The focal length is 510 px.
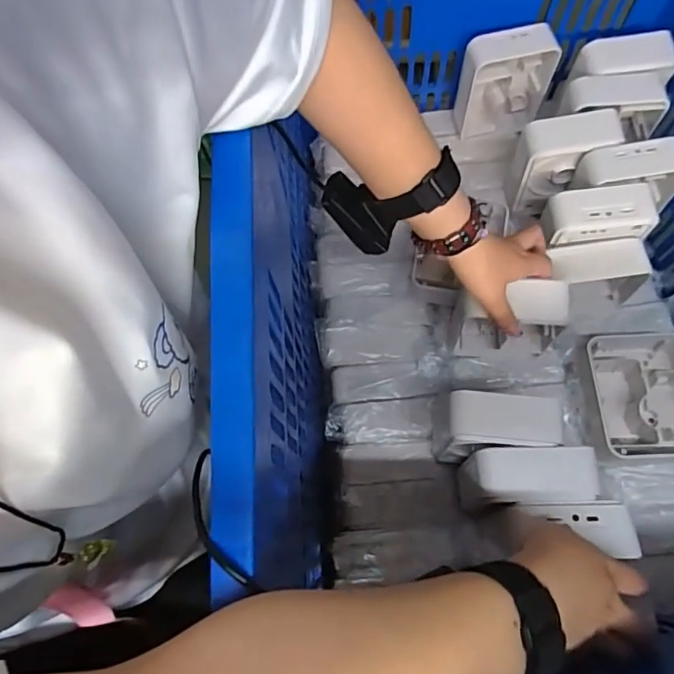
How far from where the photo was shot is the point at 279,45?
0.272 m

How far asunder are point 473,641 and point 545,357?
40.5 centimetres

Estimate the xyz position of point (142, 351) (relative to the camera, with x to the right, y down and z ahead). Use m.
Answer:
(-0.089, 0.007, 0.234)

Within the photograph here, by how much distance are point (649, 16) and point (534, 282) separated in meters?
0.373

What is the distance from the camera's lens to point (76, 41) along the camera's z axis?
0.584 feet

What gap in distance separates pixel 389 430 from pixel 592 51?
1.533 feet

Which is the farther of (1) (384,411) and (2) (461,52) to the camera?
(2) (461,52)

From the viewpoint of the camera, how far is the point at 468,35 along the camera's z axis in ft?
1.933

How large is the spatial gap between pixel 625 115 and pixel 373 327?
1.225 feet

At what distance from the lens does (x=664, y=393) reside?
0.539m

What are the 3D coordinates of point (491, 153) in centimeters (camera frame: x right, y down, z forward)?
(20.2, -23.9, 66.3)

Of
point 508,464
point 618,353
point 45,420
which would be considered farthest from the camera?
point 618,353

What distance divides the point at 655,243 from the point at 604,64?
0.707ft

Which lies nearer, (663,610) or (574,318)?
(663,610)

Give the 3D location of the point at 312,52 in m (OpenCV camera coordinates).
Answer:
(-0.013, -0.157, 0.284)

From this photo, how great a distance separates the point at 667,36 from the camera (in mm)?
537

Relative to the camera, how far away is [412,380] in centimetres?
56.6

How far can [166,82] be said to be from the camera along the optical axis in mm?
220

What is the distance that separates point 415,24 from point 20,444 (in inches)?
23.69

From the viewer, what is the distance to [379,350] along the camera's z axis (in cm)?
58.0

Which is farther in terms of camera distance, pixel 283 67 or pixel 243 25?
pixel 283 67

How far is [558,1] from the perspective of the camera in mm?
559

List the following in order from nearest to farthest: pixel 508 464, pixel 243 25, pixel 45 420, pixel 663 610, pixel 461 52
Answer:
pixel 45 420 → pixel 243 25 → pixel 508 464 → pixel 663 610 → pixel 461 52
